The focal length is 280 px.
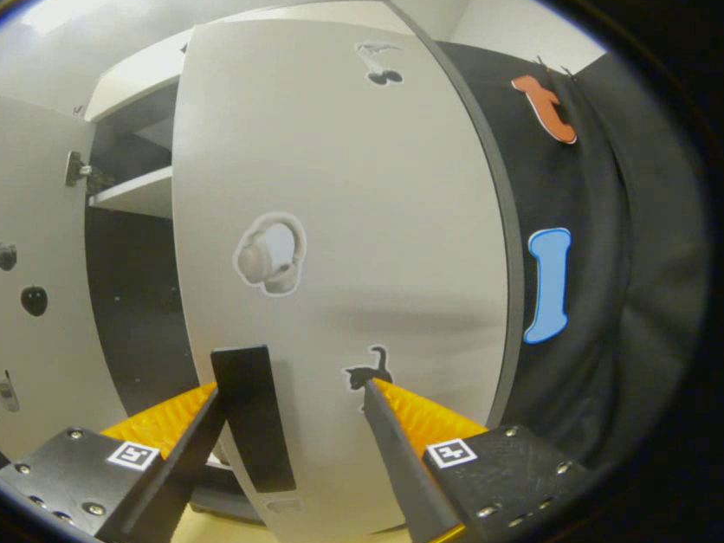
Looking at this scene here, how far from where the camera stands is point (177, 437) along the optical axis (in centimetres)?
7.2

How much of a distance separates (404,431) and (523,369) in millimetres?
708

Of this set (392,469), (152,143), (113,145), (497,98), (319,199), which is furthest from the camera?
(497,98)

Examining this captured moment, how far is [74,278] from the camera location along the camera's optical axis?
212 mm

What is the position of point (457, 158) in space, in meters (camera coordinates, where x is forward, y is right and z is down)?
(0.214, 0.087, -0.106)

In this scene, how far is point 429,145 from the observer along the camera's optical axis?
206 mm

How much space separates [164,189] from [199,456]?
36.0cm

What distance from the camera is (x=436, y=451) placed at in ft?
0.247

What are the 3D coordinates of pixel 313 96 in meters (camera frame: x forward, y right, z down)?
(0.176, -0.028, -0.154)

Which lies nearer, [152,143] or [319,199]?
[319,199]

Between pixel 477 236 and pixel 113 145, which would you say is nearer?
pixel 477 236

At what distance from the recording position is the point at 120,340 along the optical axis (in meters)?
0.288

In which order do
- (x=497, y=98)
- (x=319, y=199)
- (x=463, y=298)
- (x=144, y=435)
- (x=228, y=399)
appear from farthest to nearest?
1. (x=497, y=98)
2. (x=463, y=298)
3. (x=319, y=199)
4. (x=228, y=399)
5. (x=144, y=435)

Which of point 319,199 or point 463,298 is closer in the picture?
point 319,199

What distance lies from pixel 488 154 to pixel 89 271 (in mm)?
498

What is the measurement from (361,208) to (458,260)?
0.297 ft

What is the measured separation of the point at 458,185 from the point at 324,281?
142 millimetres

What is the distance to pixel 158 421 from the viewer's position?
7.9 centimetres

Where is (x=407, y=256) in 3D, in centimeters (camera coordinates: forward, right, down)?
(20.3, 3.4, -1.2)

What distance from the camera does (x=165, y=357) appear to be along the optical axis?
395mm

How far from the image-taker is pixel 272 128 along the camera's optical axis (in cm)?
16.8

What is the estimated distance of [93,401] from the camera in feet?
0.641

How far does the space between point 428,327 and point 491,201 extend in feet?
0.440
